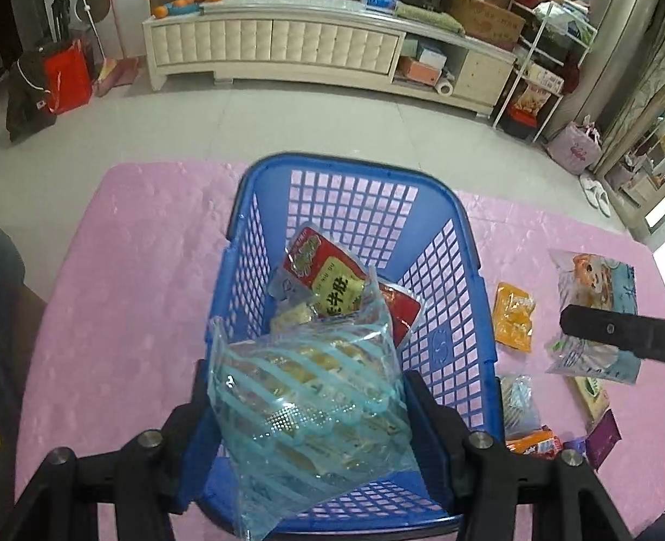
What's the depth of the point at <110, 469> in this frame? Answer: 2.3 inches.
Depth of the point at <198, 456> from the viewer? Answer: 2.9 inches.
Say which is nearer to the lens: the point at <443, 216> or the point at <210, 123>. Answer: The point at <443, 216>.
